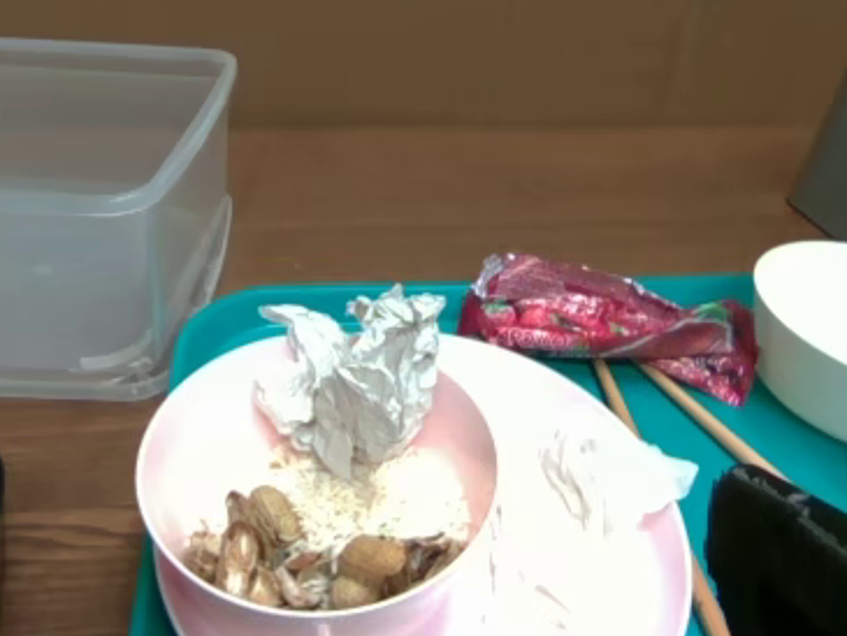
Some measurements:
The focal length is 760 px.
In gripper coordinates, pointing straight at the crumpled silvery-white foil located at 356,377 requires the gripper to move down.
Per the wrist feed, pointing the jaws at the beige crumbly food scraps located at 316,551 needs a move down.
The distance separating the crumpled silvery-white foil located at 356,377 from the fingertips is 158 mm.
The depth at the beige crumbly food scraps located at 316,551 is 239 mm.
